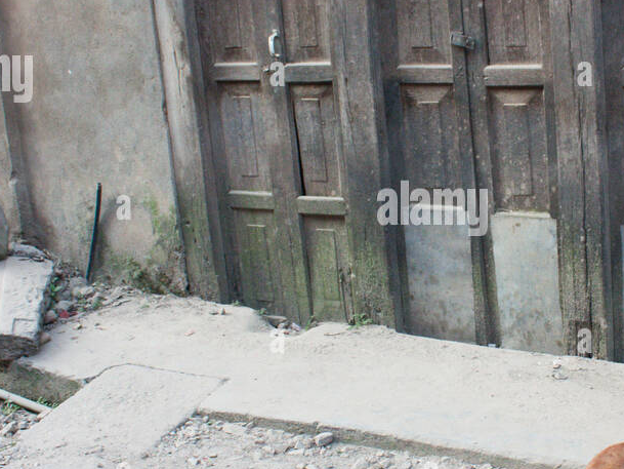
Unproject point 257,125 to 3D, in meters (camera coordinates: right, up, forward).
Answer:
(-0.33, 0.67, 7.24)

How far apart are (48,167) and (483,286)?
131 inches

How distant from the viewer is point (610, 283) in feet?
19.5

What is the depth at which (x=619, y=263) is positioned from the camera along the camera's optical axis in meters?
5.99

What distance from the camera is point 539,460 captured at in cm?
501

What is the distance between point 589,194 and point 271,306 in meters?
2.43

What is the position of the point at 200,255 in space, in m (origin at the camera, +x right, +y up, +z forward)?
(-0.71, -0.13, 7.56)

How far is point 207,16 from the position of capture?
7285 millimetres

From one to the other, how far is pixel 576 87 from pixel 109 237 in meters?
3.57

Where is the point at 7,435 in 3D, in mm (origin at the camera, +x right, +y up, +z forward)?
(-1622, -1079, 6398)

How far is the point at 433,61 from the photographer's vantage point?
21.1 ft

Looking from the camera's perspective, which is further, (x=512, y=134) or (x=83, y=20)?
(x=83, y=20)

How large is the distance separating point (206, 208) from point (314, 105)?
1.05 meters

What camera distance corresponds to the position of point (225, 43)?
7.26 meters

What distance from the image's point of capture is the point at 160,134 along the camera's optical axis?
7516mm

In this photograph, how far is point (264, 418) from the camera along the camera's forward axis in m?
5.82

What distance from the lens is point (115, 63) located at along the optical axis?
25.0 feet

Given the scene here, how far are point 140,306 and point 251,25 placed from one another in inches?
76.5

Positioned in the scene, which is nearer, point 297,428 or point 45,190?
point 297,428

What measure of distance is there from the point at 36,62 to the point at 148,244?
1.47 meters

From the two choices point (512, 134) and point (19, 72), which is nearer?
point (512, 134)
